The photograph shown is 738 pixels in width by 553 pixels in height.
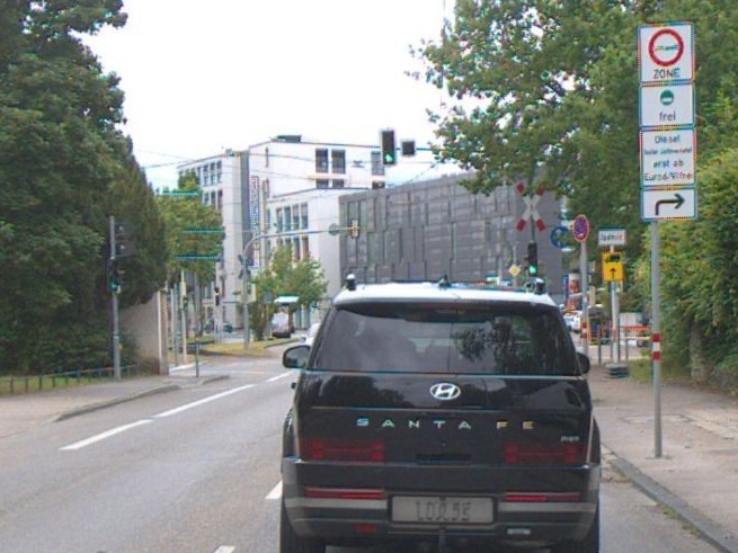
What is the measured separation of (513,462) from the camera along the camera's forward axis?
9576 millimetres

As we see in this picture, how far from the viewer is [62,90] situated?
4379 centimetres

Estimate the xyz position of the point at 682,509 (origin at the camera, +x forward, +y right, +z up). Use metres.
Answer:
(14.49, 2.52, -1.79)

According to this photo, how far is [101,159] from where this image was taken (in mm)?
41273

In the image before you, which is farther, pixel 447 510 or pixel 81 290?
pixel 81 290

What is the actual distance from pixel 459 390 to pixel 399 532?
798 mm

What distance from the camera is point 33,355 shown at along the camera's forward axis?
5417 centimetres

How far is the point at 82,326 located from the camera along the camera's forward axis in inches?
2121

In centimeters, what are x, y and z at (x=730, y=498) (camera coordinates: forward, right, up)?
(1482, 298, -174)

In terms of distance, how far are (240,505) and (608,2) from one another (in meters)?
33.6

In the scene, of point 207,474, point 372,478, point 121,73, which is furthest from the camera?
point 121,73

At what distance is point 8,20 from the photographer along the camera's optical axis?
132ft

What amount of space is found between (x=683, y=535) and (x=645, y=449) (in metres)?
6.75

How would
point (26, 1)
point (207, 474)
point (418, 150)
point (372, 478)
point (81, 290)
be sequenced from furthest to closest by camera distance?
point (81, 290), point (418, 150), point (26, 1), point (207, 474), point (372, 478)

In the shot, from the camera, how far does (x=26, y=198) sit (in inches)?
1591

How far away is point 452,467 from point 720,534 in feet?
11.8

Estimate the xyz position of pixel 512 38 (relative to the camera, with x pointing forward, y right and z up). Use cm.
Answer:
(4837, 381, 603)

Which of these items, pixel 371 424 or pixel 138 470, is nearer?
pixel 371 424

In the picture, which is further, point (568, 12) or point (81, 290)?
point (81, 290)

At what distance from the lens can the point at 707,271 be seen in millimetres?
29468

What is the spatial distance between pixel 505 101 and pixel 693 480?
27.3m

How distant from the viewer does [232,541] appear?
12.4 m

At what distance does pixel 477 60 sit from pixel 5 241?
39.0 ft
